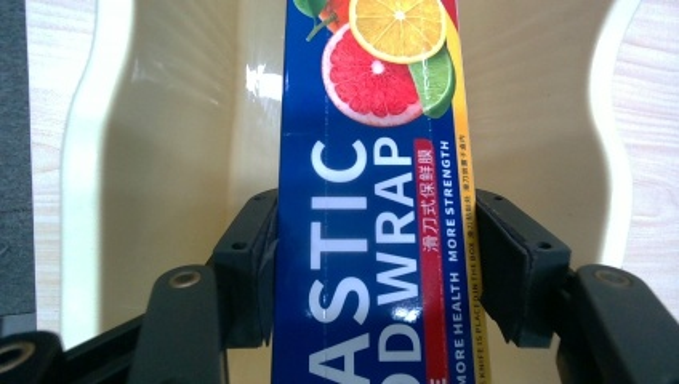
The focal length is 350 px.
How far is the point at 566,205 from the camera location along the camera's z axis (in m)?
0.125

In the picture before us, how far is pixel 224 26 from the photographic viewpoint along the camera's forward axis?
200 millimetres

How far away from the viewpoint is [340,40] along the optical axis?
0.329 feet

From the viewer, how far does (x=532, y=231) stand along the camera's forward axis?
7.6 centimetres

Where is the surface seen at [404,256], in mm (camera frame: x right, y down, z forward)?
(16, 16, 87)

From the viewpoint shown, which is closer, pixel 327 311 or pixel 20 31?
pixel 327 311

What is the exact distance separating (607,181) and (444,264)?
6.9cm

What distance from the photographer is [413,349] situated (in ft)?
0.274

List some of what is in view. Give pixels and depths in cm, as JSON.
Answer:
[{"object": "citrus slices", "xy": [385, 66], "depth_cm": 9.8}, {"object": "plastic food wrap box", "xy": [377, 224], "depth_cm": 8.9}]

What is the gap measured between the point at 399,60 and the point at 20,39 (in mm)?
1080

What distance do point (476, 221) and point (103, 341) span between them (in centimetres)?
8.4

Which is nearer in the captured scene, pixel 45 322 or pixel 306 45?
pixel 306 45

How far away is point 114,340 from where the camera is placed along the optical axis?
0.198 ft

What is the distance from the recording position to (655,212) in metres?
0.298

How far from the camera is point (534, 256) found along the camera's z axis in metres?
0.068

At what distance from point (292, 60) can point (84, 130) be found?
0.059m

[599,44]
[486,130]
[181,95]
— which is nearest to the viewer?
[599,44]

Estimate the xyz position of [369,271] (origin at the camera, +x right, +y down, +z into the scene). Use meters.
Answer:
(0.007, 0.020, 0.086)
